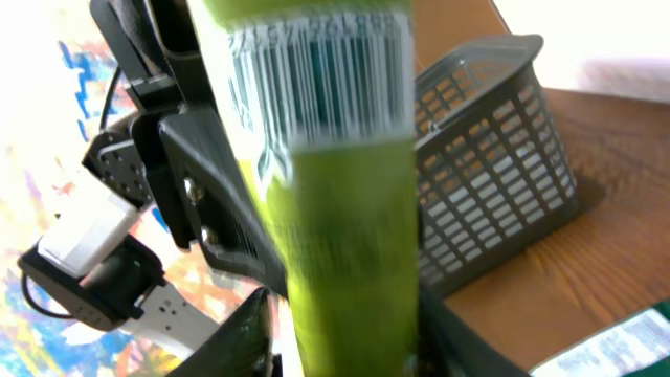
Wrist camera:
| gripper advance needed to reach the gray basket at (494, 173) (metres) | 0.369 |
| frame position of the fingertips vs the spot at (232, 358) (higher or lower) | higher |
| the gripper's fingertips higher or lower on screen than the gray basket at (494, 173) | lower |
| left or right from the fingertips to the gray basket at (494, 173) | right |
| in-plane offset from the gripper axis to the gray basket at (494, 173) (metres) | 0.225 to the right, then 0.108 down |
